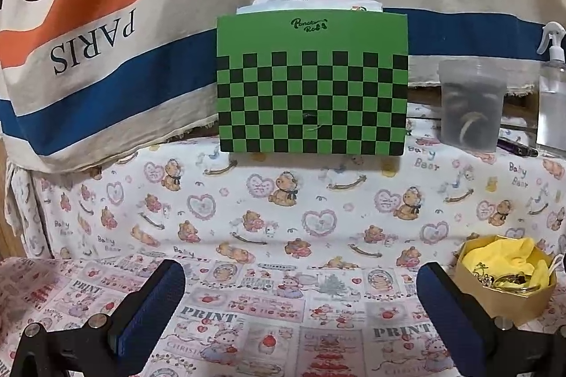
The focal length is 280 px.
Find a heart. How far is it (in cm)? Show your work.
Pixel: (321, 224)
Edge pixels: (302, 224), (337, 222)
Size in the image = sqrt((337 - 302)**2 + (224 - 222)**2) = 35 px
True size ~ 3.7 cm
Depth = focal length * true size / size in the image = 280 * 3.7 / 35 = 29.6 cm
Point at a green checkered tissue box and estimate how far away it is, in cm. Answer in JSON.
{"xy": [308, 81], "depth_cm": 22.4}
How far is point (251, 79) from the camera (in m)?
0.229
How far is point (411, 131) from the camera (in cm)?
35.5
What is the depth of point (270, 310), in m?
0.234
